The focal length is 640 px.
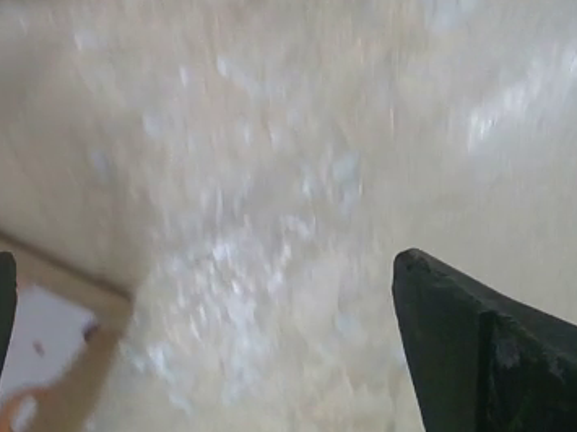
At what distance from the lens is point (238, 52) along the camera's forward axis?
0.734ft

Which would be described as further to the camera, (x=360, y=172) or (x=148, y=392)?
(x=148, y=392)

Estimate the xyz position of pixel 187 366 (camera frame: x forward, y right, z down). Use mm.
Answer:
(298, -47, 70)

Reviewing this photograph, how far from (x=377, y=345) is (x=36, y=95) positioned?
6.88 inches

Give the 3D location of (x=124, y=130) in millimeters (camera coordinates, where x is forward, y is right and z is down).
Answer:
(243, -64, -33)

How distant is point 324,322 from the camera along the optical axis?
277 mm

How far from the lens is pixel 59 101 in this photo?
239 millimetres

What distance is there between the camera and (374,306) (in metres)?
0.27

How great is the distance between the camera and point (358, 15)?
0.21 m

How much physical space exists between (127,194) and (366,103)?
10.2 centimetres

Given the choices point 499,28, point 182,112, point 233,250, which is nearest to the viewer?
point 499,28

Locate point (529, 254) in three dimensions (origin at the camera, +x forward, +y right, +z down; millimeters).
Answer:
(251, 89, 14)

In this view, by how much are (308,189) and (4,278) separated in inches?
5.30

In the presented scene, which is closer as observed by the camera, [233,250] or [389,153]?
[389,153]

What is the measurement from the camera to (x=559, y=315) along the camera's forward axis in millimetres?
263

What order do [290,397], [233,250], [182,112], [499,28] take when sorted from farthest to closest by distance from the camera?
[290,397], [233,250], [182,112], [499,28]

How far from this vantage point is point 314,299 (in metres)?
0.27

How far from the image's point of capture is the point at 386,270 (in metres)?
0.26

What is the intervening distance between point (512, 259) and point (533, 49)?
80 mm

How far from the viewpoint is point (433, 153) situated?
0.23 metres

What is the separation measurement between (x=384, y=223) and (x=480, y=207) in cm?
3.5

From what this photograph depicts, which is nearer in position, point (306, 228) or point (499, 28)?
point (499, 28)

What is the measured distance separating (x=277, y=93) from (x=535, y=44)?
86 millimetres
